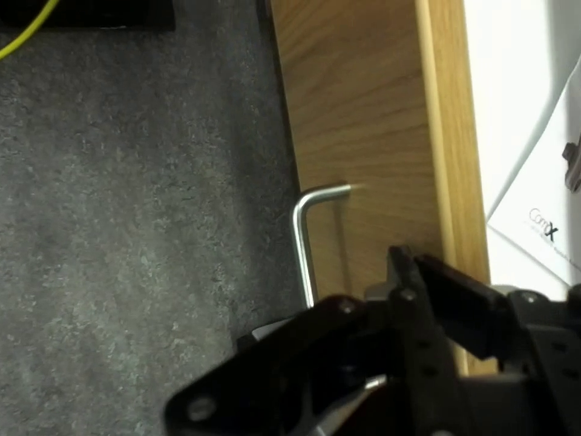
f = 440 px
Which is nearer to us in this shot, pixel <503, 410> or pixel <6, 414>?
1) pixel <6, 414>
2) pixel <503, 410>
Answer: 2)
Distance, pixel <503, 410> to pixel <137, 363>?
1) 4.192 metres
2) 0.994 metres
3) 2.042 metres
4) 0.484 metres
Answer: 2)
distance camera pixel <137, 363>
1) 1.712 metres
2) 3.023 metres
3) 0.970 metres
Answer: 3)
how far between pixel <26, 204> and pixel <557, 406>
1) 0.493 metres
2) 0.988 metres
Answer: 2)
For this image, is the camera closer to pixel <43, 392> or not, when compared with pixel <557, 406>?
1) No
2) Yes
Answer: 1)
